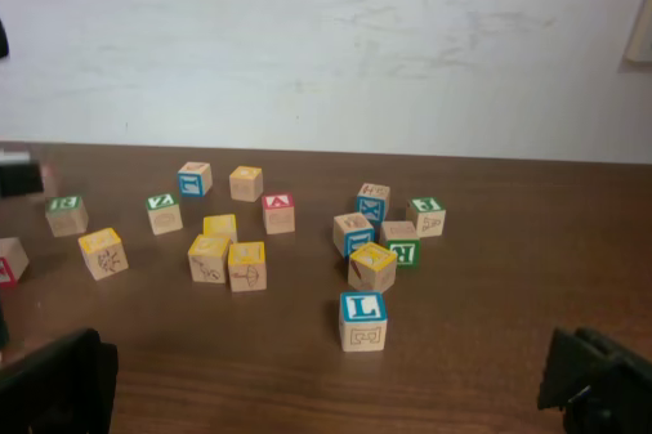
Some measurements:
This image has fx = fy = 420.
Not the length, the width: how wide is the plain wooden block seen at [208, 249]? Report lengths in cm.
3.2 cm
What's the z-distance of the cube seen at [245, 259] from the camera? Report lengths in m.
0.354 m
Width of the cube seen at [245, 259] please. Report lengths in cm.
3.0 cm
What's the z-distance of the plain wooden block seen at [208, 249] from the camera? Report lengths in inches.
14.4 in
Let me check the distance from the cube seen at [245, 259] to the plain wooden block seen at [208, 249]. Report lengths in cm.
3.7 cm
